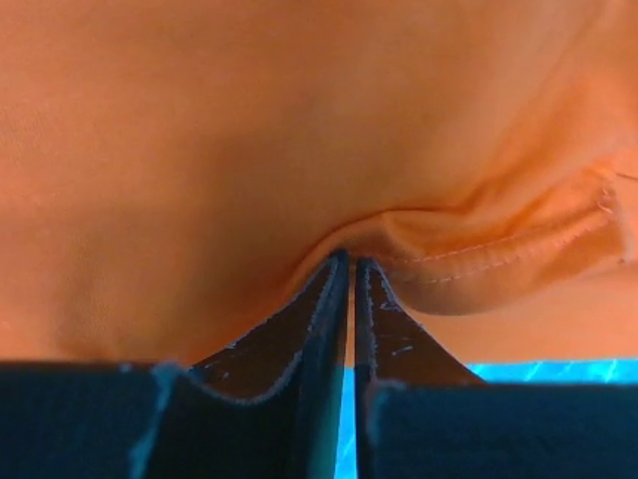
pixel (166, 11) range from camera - 10 cm.
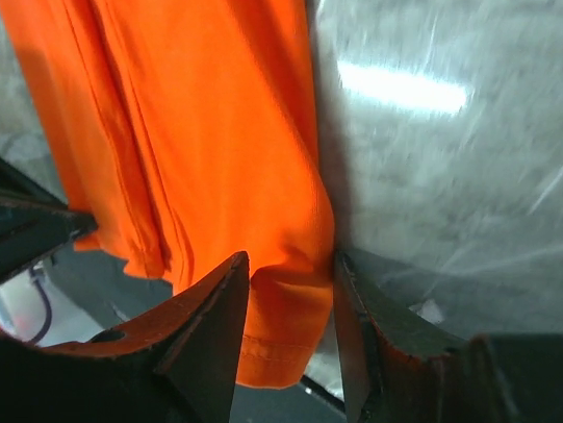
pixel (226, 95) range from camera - 14 cm.
